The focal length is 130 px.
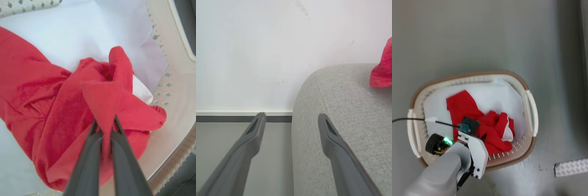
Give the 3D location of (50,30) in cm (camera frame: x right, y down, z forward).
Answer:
(-6.3, -9.0, 18.0)

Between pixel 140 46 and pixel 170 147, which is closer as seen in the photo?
pixel 170 147

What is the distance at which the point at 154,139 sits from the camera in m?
0.144

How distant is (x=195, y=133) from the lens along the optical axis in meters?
0.121

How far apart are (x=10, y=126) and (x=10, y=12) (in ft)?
0.454

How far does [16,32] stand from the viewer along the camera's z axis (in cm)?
16.7

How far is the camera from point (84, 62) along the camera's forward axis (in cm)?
17.8

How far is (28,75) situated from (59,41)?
0.064m

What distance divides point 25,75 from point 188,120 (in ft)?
0.610

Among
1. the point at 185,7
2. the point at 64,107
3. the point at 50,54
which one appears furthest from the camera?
the point at 185,7

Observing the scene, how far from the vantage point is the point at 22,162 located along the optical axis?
16.6 cm

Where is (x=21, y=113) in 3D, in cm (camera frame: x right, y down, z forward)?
(-8.7, 1.8, 15.4)

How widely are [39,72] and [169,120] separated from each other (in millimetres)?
161

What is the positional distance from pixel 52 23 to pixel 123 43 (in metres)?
0.101

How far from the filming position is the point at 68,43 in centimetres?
18.8

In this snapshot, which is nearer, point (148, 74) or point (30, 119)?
point (30, 119)

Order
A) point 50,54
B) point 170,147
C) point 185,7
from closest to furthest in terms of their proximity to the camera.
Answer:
point 170,147 → point 50,54 → point 185,7

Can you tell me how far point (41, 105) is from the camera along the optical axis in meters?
0.157

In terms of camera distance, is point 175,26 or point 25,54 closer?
point 175,26

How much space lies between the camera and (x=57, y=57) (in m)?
0.183

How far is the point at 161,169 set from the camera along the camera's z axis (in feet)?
0.371

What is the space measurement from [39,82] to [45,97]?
0.018 m

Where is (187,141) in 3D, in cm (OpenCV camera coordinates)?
(8.5, 4.2, 12.0)
